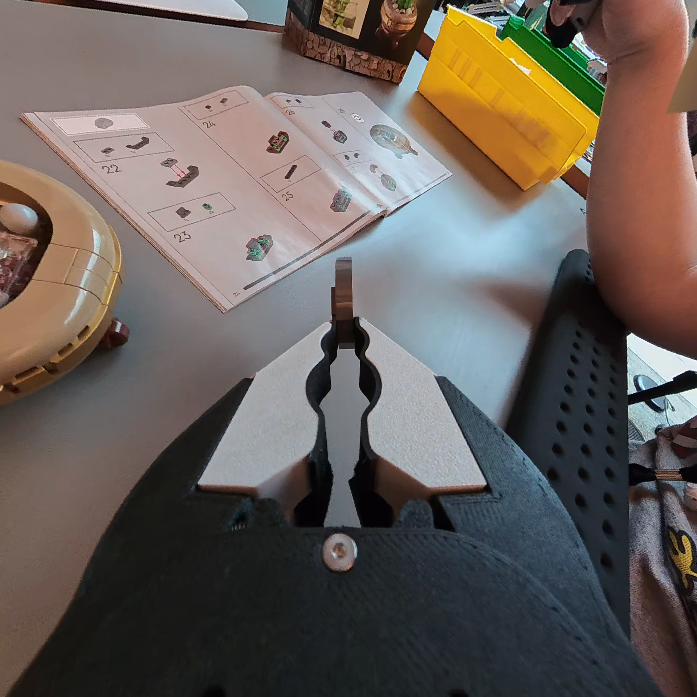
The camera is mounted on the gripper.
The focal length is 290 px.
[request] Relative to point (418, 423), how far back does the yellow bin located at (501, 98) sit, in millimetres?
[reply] 368
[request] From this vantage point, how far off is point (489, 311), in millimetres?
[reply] 287
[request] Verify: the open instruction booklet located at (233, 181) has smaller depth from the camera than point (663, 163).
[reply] Yes
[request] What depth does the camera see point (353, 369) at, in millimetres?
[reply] 192
